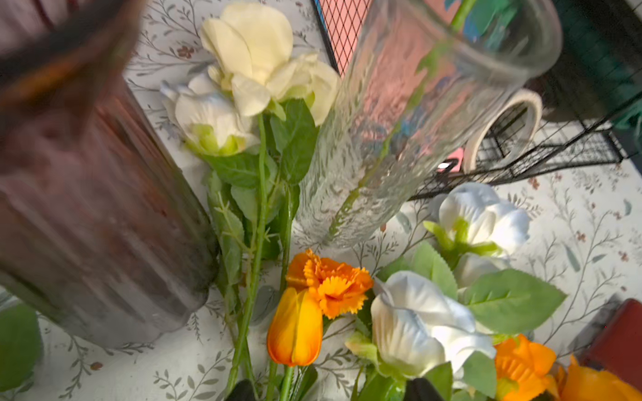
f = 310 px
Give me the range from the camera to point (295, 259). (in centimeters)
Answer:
approximately 21.6 centimeters
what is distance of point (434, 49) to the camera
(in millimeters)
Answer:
approximately 111 millimeters
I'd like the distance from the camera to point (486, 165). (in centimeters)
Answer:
approximately 35.6 centimeters
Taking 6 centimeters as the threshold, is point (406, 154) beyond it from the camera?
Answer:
yep
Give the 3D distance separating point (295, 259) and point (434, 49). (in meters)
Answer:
approximately 0.149 meters
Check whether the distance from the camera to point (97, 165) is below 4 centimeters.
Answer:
nope
